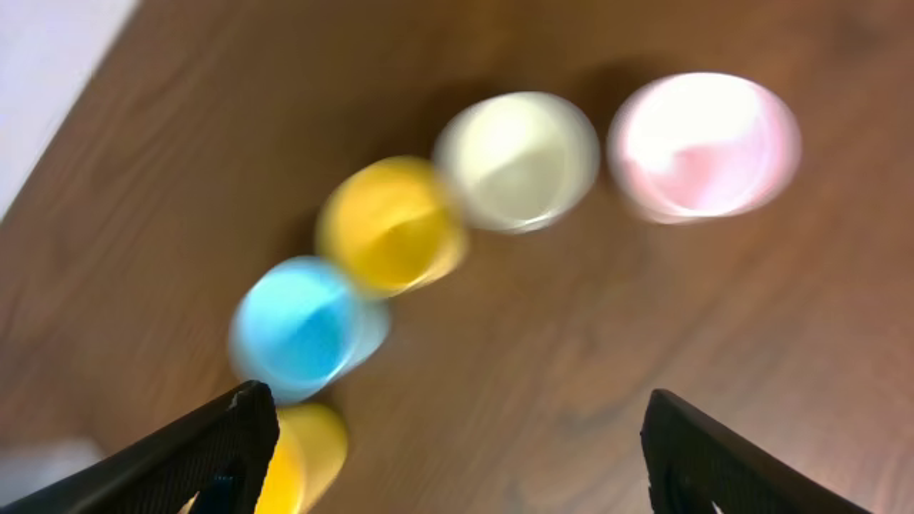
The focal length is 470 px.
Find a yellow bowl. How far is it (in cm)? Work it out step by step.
Position in the image: (392, 236)
Edge pixels: (328, 257), (447, 201)
Size in the image = sqrt((447 - 328)^2 + (257 - 201)^2) = 132 px
True size: about 8.2 cm
Depth = focal length * true size / size in the image = 470 * 8.2 / 132 = 29.2 cm
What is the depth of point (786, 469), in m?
0.06
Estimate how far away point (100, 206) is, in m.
0.42
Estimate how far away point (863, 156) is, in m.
0.28
